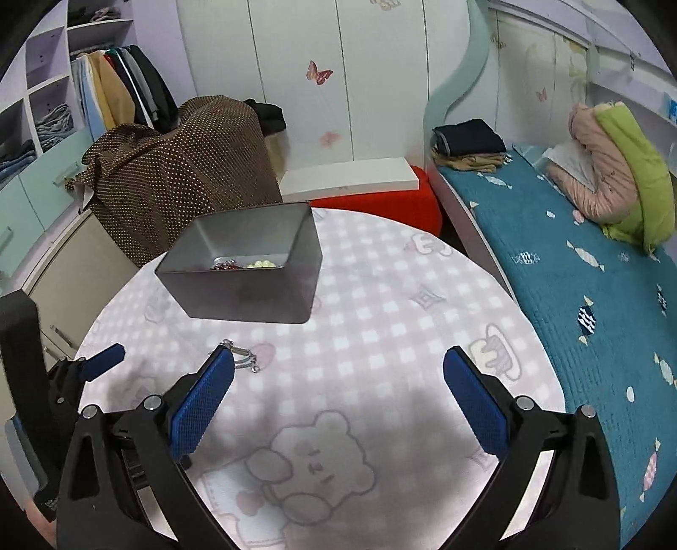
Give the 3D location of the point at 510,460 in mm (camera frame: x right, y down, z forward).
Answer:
(43, 45, 41)

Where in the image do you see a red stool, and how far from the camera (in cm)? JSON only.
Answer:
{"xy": [381, 203], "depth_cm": 106.0}

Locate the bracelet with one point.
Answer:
(245,358)

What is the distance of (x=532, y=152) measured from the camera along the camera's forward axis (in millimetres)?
992

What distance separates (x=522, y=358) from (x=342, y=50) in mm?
1285

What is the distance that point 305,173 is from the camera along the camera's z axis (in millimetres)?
1224

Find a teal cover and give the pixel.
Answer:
[571,270]

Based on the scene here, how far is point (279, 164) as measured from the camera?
1.226m

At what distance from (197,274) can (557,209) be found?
1.143 m

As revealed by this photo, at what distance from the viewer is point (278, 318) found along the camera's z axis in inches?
8.79

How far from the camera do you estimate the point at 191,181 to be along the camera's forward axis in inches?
21.61

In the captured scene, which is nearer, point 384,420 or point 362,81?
point 384,420

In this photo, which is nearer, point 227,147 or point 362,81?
point 227,147

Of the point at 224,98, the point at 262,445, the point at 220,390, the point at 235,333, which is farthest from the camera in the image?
the point at 224,98

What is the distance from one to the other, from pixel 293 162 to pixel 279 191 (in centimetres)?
34.8

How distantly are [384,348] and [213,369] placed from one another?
0.140 m

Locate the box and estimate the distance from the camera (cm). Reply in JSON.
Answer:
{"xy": [245, 275], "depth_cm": 18.5}

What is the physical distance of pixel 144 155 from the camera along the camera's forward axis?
492mm

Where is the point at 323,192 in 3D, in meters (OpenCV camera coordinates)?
(-0.062, -0.353, 1.076)

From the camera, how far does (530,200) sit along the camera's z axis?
781 mm

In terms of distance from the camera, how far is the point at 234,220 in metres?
0.261
